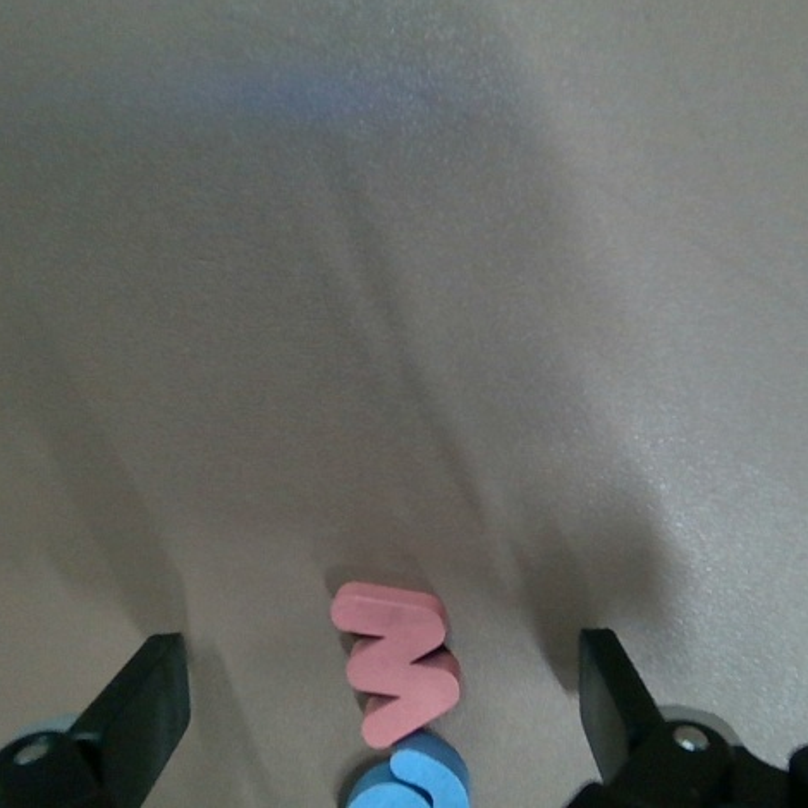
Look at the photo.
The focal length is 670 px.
What width must the gripper clear to close on the pink letter?
Options: 22 mm | 44 mm
22 mm
Work out how far the pink letter is from the camera's viewpoint.
Options: 143 mm | 84 mm
143 mm
From the image, estimate how long the pink letter really is.
Options: 32 mm | 16 mm | 64 mm
32 mm
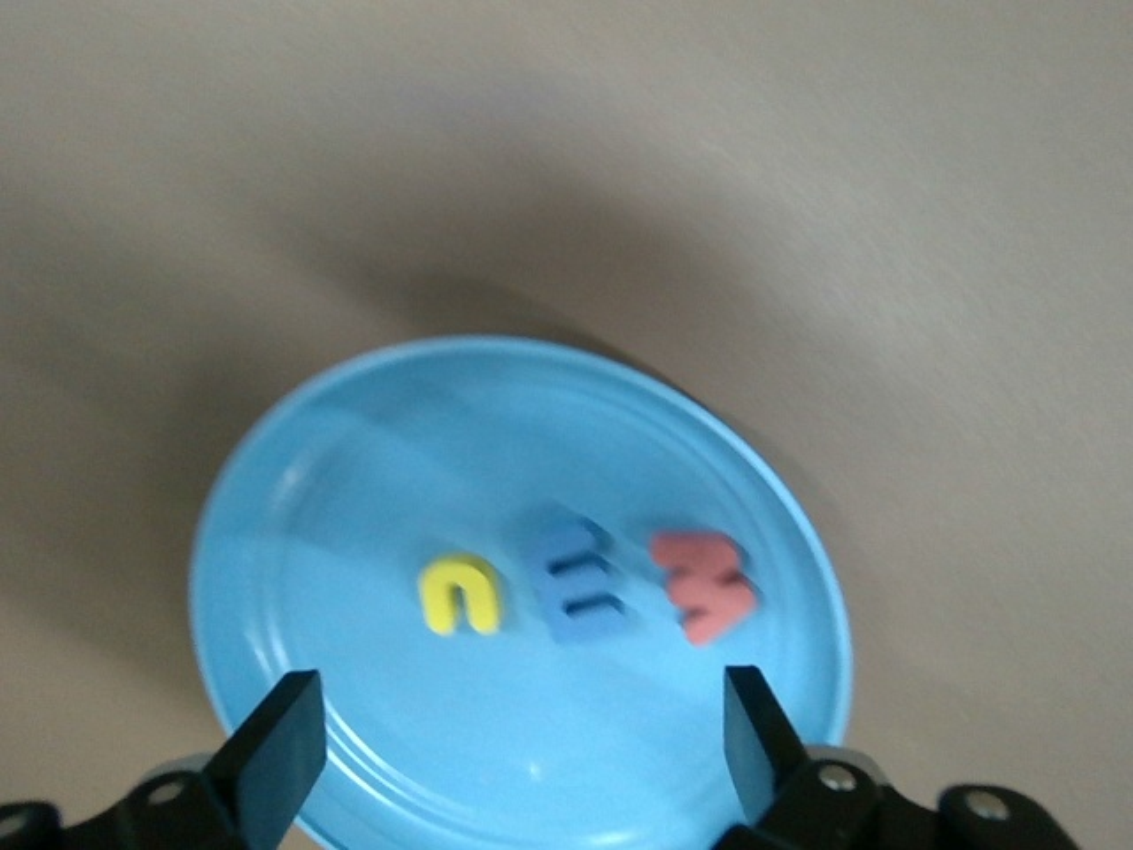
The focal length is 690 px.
What width must the gripper clear to close on the yellow letter near (464,588)?
Options: 38 mm | 25 mm
25 mm
Work out how far the red letter near (707,581) is from the camera's viewpoint.
Options: 344 mm | 195 mm
195 mm
